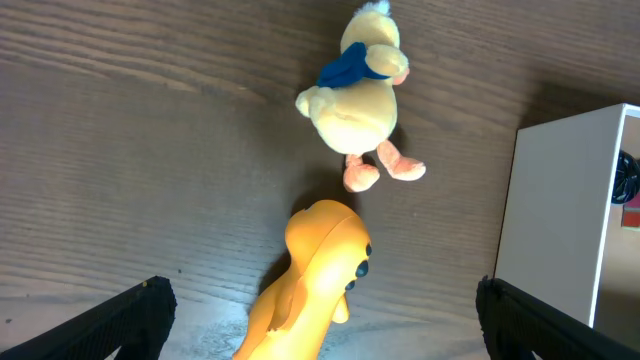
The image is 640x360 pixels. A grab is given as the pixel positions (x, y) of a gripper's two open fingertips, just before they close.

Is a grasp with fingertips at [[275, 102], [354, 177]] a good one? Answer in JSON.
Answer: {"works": false, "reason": "slips"}

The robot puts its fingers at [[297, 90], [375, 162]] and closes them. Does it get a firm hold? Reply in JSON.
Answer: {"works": true}

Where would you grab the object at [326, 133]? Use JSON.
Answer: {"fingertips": [[302, 121], [405, 82]]}

